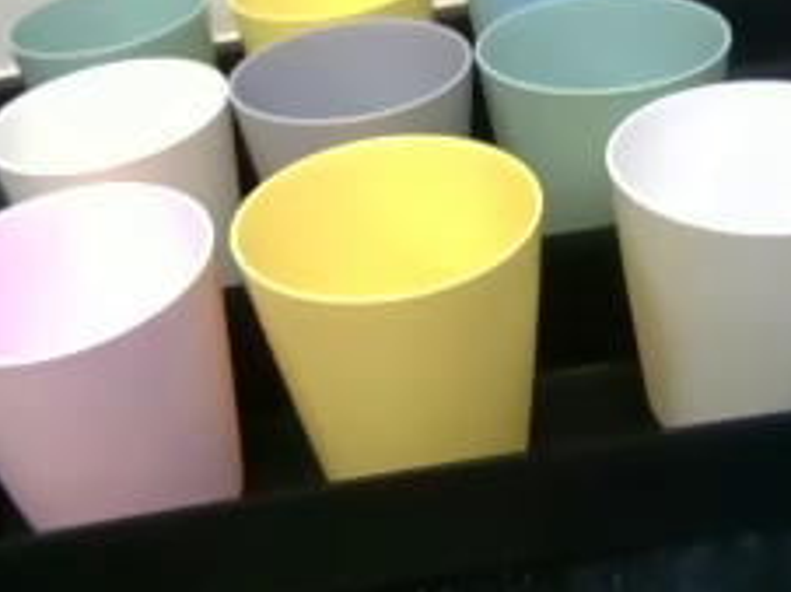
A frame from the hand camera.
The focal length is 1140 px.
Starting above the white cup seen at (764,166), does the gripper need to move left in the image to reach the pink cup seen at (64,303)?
yes
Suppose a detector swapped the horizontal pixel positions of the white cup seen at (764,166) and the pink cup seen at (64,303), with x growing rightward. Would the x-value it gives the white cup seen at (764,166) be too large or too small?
too small
